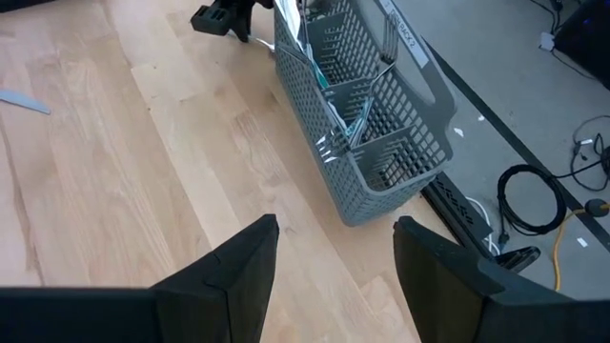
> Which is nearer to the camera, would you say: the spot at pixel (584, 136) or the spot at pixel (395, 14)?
the spot at pixel (395, 14)
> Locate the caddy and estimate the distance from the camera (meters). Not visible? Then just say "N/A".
(376, 125), 0.40 m
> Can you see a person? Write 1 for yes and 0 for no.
0
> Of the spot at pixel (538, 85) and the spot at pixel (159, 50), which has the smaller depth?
the spot at pixel (159, 50)
